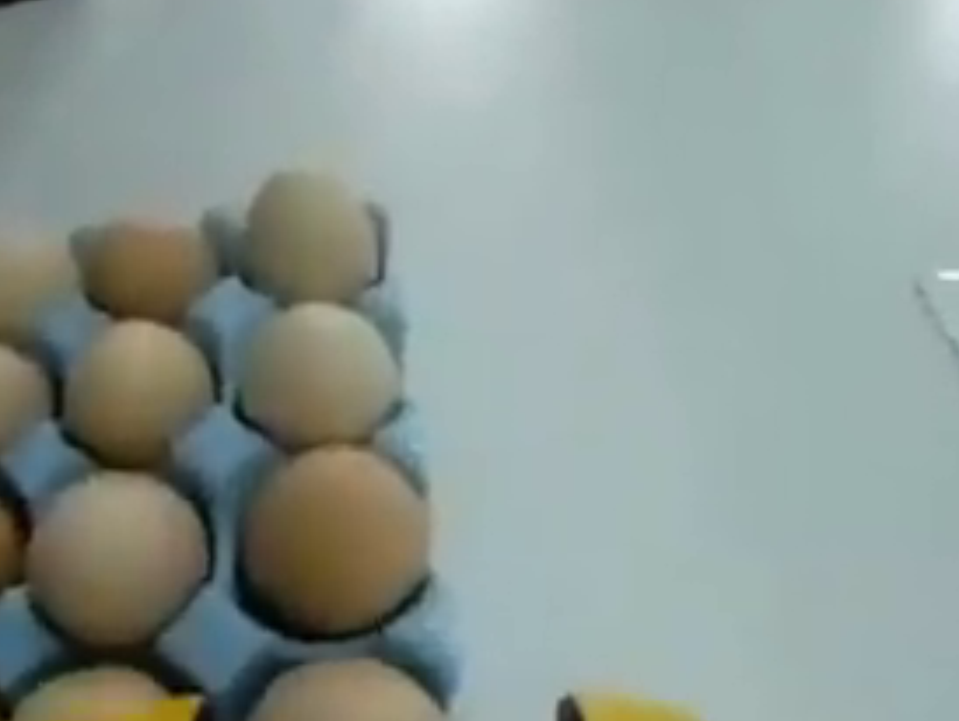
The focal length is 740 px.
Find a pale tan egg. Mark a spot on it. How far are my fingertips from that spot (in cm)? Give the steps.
Where the fingertips would meet: at (448, 659), depth: about 12.8 cm
Pale tan egg: at (141, 386), depth: about 16.7 cm
Ahead = object depth - fingertip depth = 16.7 - 12.8 = 3.9 cm
Right of the fingertips: about -6.9 cm
Down from the fingertips: about -4.9 cm
Distance = sqrt(ahead^2 + right^2 + down^2) = sqrt(3.9^2 + (-6.9)^2 + (-4.9)^2) = 9.3 cm
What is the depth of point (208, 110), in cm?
33.7
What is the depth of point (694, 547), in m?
0.184
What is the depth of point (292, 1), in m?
0.425
